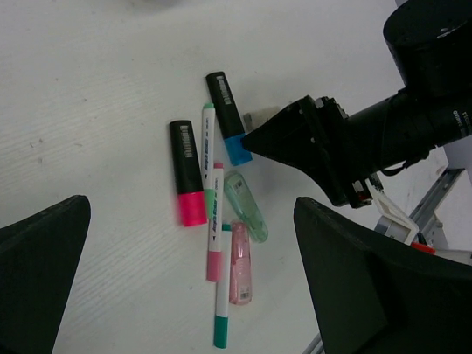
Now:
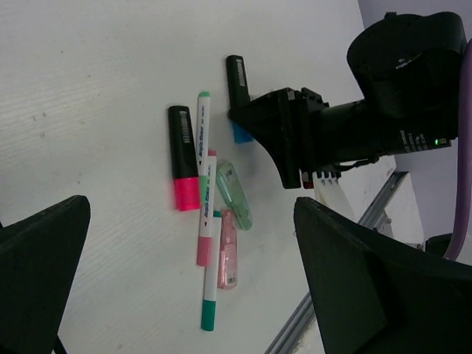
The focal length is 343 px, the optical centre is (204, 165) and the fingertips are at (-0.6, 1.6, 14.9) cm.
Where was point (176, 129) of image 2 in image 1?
[178, 144]
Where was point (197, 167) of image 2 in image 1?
[201, 181]
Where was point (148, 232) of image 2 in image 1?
[151, 249]
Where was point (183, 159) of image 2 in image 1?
[186, 174]
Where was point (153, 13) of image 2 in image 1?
[150, 31]
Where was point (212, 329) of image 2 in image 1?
[225, 346]
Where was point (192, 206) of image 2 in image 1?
[198, 221]
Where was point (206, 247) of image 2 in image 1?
[216, 262]
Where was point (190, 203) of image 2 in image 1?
[196, 217]
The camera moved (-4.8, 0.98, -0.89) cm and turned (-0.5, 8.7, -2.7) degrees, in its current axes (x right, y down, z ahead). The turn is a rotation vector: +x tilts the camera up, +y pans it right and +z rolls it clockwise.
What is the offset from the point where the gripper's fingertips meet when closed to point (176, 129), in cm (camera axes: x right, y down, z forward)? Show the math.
Match in image 1: (178, 144)
Lens distortion: small
Corrected for the turn = (178, 144) rotated by (0.5, -8.7, 2.7) degrees = (126, 138)
Parallax in x = 126 - 176 = -50 px
Pixels from centre = 126 - 204 = -78 px
Depth = (focal length * move right - pixels from centre * move ahead) / parallax = (343 * (-4.8) - (-78) * (-0.89)) / (-50) = (-1646.4 - 69.42) / (-50) = -1715.82 / (-50) = 34.3 cm
Right of the camera = (x - centre x) * depth / focal length = (176 - 204) * 34.3 / 343 = -2.8 cm
Down from the camera = (y - centre y) * depth / focal length = (129 - 165) * 34.3 / 343 = -3.6 cm
Offset = (right, down, depth) - fingertips = (-2.8, -3.6, 34.3) - (-0.6, 1.6, 14.9) = (-2.2, -5.2, 19.4) cm
Is that point where the fingertips would close? no
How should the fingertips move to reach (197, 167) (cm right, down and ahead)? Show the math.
Match in image 1: (201, 181)
Lens distortion: small
Corrected for the turn = (201, 181) rotated by (0.5, -8.7, 2.7) degrees = (148, 177)
Parallax in x = 148 - 197 = -49 px
Pixels from centre = 148 - 204 = -56 px
Depth = (focal length * move right - pixels from centre * move ahead) / parallax = (343 * (-4.8) - (-56) * (-0.89)) / (-49) = (-1646.4 - 49.84) / (-49) = -1696.24 / (-49) = 34.6 cm
Right of the camera = (x - centre x) * depth / focal length = (197 - 204) * 34.6 / 343 = -0.7 cm
Down from the camera = (y - centre y) * depth / focal length = (167 - 165) * 34.6 / 343 = 0.2 cm
Offset = (right, down, depth) - fingertips = (-0.7, 0.2, 34.6) - (-0.6, 1.6, 14.9) = (-0.1, -1.4, 19.7) cm
Is that point where the fingertips would close? no
